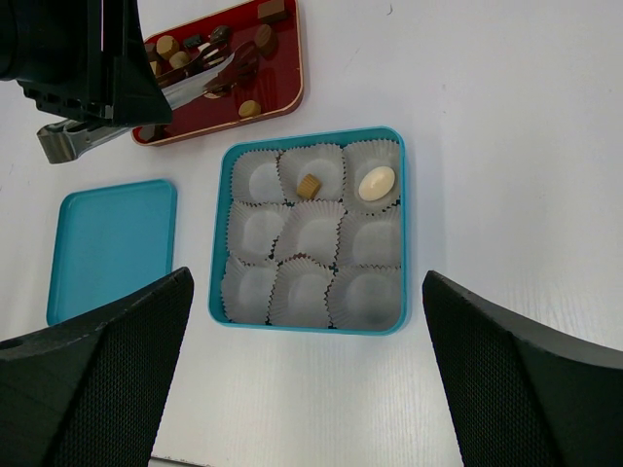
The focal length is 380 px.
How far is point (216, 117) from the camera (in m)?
0.473
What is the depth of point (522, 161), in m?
0.349
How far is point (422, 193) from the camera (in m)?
0.373
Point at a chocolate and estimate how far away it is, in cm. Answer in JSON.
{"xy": [265, 36], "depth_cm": 45.6}
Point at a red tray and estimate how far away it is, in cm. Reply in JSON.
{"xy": [275, 88], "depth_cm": 45.3}
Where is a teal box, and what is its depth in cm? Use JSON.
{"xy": [343, 138], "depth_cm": 37.1}
